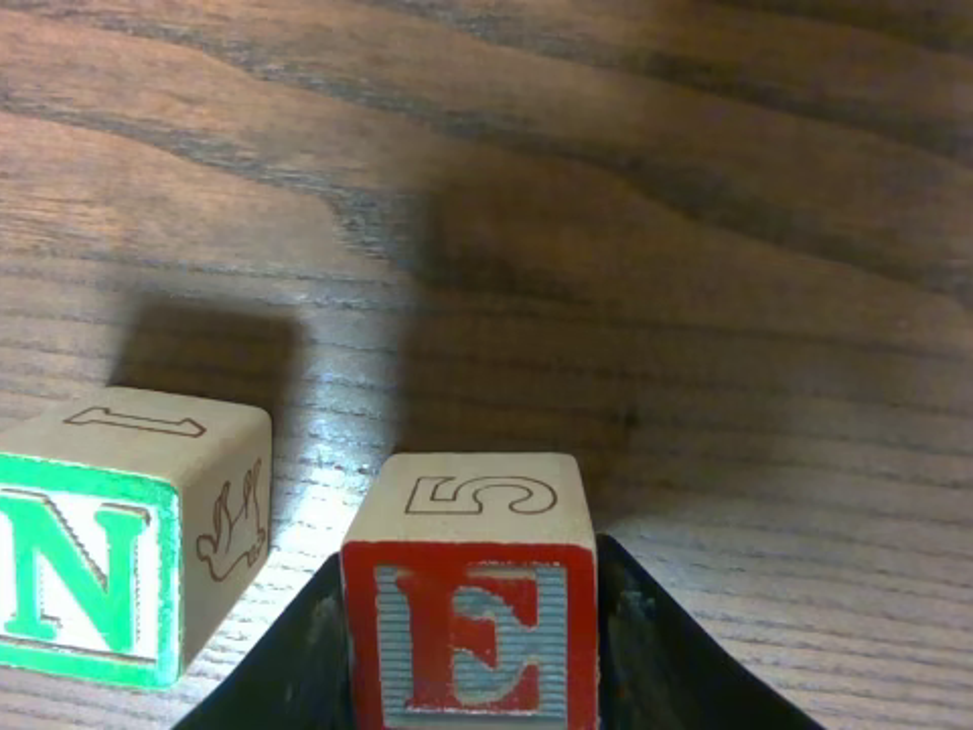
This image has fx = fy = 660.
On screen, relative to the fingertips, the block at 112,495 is higher.
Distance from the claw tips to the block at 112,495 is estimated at 4.8 centimeters.
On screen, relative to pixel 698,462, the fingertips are lower.
